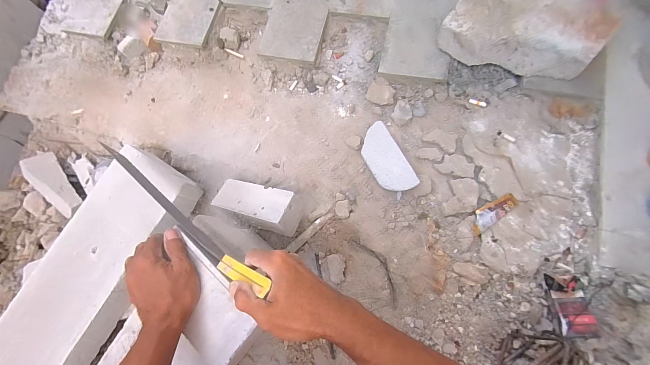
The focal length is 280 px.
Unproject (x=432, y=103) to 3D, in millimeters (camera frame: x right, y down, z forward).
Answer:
(238, -175, 626)

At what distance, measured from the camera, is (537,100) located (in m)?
0.57

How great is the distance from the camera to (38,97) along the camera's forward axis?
2.566 ft

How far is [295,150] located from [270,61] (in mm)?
235

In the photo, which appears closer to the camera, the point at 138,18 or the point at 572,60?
the point at 572,60

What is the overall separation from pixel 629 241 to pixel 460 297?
295 millimetres

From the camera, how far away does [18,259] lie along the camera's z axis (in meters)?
0.76

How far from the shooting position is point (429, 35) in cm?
62.7

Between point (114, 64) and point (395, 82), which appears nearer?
point (395, 82)

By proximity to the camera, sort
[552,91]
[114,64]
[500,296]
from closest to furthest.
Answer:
[500,296] < [552,91] < [114,64]

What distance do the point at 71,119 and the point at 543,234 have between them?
115.2cm

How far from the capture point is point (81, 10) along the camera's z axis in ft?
2.59

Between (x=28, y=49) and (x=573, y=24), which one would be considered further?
(x=28, y=49)

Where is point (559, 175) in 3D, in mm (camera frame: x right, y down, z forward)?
(446, -14, 537)

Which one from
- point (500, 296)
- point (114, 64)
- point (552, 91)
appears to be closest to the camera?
point (500, 296)

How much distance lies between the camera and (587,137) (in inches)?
21.32

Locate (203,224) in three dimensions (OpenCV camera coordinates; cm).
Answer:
(-21.4, 7.4, 49.9)

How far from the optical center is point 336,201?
61.7 cm

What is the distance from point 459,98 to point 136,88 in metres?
0.82

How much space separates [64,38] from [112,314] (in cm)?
78.4

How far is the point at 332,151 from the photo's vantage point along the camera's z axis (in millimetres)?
641

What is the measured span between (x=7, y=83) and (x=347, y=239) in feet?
3.51

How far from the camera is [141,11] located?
0.79 m
